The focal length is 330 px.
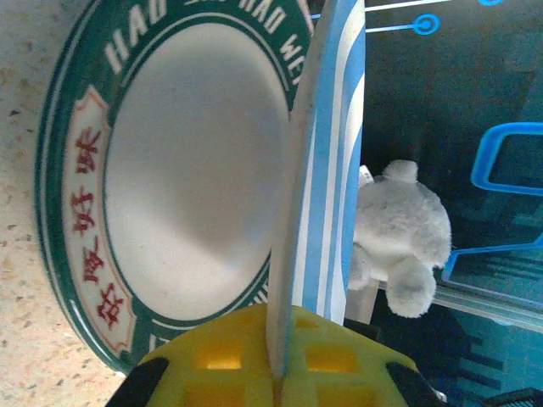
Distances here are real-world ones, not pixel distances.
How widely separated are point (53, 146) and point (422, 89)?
30.0cm

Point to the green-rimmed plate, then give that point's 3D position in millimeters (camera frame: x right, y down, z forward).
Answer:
[195, 178], at (-36, -12, 156)

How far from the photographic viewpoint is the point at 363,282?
39.3 centimetres

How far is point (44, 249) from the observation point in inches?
3.45

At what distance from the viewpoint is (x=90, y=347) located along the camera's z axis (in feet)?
0.33

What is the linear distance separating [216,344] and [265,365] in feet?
0.04

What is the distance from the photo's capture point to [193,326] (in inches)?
6.52

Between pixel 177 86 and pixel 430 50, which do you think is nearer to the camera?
pixel 177 86

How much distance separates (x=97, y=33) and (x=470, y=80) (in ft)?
0.94

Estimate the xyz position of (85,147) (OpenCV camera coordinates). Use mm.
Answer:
(-53, -16, 93)

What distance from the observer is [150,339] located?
0.436 ft

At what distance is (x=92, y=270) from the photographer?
103 mm

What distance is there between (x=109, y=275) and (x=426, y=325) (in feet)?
3.00

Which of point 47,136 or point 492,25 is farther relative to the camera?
point 492,25

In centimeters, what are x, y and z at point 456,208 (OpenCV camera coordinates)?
(26.6, 0.7, 47.1)

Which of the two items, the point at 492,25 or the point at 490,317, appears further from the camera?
the point at 490,317

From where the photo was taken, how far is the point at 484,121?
1.009ft

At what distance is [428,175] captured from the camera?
419mm
